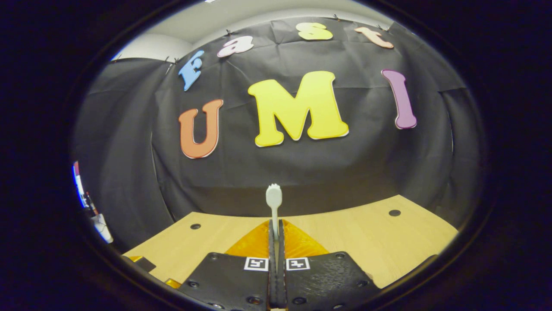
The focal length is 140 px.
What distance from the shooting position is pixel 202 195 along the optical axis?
1.950 ft

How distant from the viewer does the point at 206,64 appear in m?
0.596

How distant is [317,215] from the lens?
1.689 feet

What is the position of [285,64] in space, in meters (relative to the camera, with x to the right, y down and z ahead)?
(0.036, -0.484, 0.488)

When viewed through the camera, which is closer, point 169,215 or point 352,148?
point 352,148

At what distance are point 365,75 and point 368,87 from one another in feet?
0.237

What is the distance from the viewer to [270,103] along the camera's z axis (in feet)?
1.684

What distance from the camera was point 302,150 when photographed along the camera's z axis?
0.499 metres

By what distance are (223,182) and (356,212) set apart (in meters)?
0.582

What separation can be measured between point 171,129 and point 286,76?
0.715 metres

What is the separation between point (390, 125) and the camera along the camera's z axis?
1.264 feet

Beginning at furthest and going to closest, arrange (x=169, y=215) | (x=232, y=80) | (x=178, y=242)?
(x=169, y=215) → (x=232, y=80) → (x=178, y=242)

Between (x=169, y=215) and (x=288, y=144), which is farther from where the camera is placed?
(x=169, y=215)

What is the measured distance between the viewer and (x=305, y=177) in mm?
503

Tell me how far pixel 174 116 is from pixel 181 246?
0.787m

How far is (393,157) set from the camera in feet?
1.346

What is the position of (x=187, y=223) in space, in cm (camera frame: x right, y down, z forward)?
(-43.8, 35.8, 49.5)
